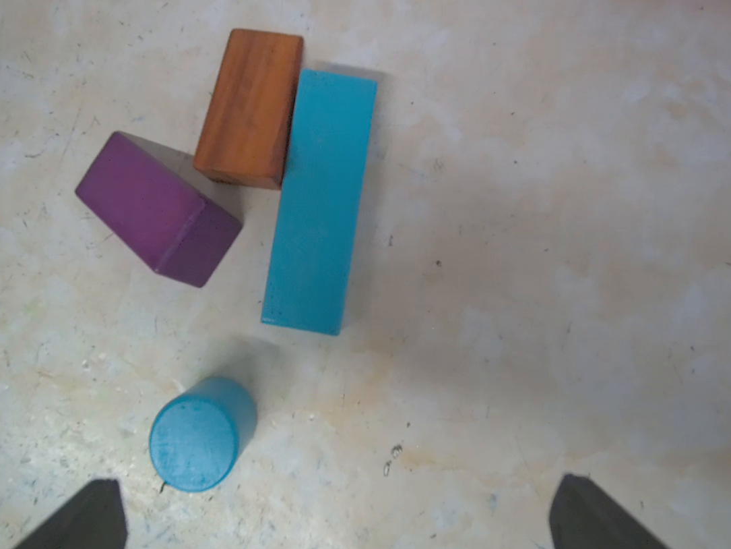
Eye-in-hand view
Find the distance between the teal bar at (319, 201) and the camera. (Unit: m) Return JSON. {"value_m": 0.167}
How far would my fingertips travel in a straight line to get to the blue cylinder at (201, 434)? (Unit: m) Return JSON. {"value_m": 0.069}
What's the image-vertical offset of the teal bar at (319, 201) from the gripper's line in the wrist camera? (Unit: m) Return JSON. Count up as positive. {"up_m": 0.022}
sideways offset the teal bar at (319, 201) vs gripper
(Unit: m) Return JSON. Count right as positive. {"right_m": -0.010}
